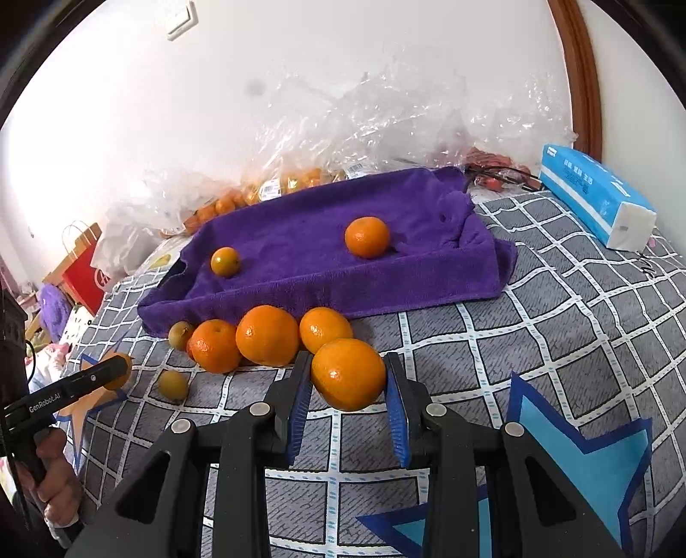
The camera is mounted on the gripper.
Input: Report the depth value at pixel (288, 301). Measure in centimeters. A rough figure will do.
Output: 19 centimeters or so.
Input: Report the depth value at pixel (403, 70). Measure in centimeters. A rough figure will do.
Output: 21 centimeters or so.
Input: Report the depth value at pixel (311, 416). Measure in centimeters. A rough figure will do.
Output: 14 centimeters or so.
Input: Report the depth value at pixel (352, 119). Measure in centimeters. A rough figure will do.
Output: 35 centimeters or so.
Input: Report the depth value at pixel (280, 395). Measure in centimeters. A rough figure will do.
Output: 8 centimeters or so.
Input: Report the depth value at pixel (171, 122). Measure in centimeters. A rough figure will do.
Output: 41 centimeters or so.
